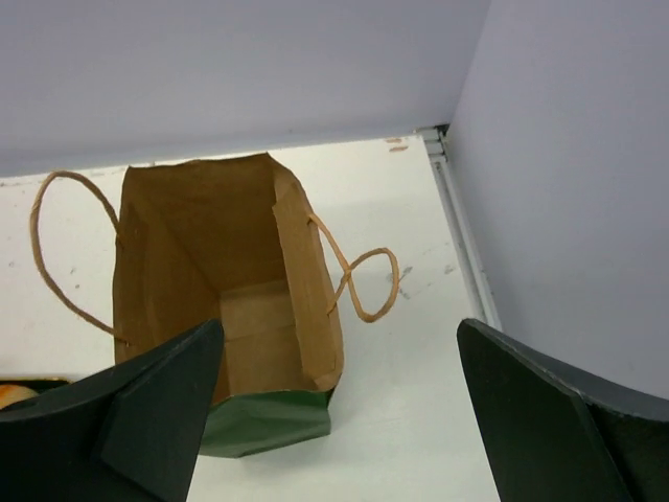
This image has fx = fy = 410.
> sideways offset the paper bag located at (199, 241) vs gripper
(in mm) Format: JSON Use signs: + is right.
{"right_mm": -140}
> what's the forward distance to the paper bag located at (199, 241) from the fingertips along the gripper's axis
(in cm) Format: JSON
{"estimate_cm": 18.8}
